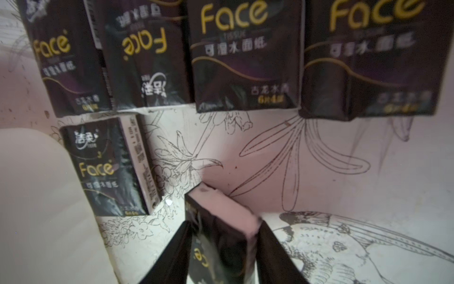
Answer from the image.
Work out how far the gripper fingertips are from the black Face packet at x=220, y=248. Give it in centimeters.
Roughly 1.2 cm
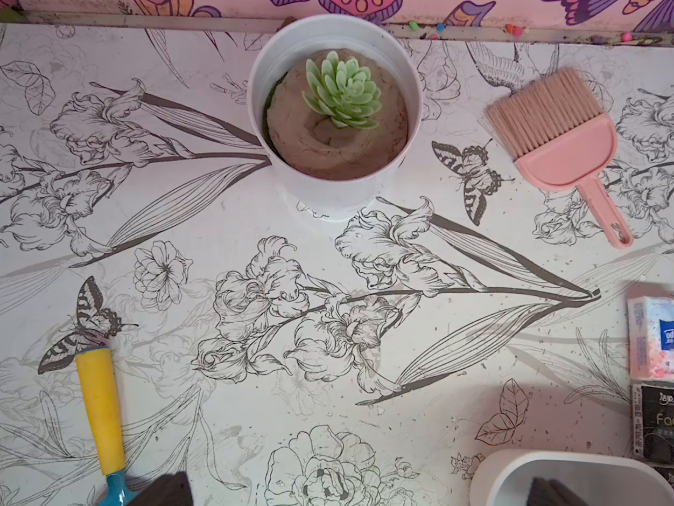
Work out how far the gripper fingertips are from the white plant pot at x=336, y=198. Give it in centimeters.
Roughly 23.4 cm
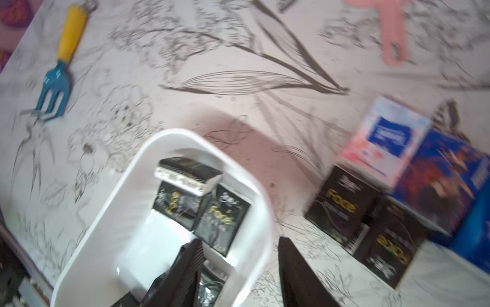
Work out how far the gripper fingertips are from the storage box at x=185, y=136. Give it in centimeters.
Roughly 13.0 cm
